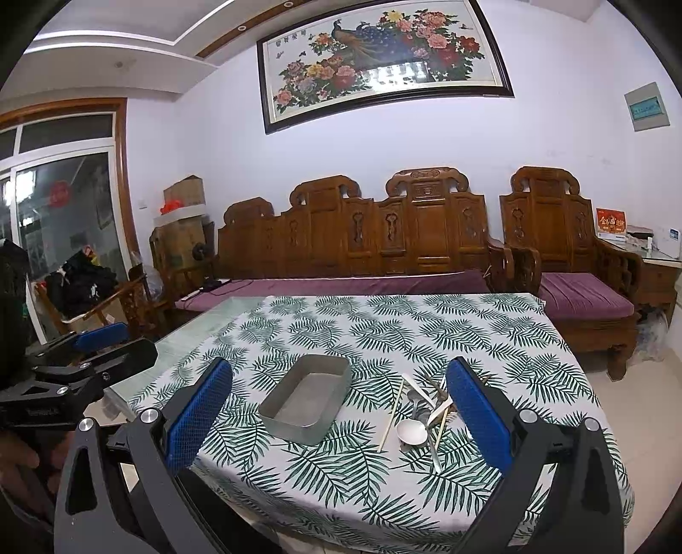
I'm trying to figure out if the spot at pixel column 185, row 105 or the spot at pixel column 531, row 286 is closer to the camera. Which?
A. the spot at pixel column 531, row 286
B. the spot at pixel column 185, row 105
=> A
I'm trying to figure out if the spot at pixel column 145, row 230 or the spot at pixel column 441, row 241 is closer to the camera. Which?
A. the spot at pixel column 145, row 230
B. the spot at pixel column 441, row 241
=> B
I'm trying to figure out if the spot at pixel column 154, row 195 or the spot at pixel column 282, row 118 is closer to the camera. Which?
A. the spot at pixel column 282, row 118
B. the spot at pixel column 154, row 195
=> A
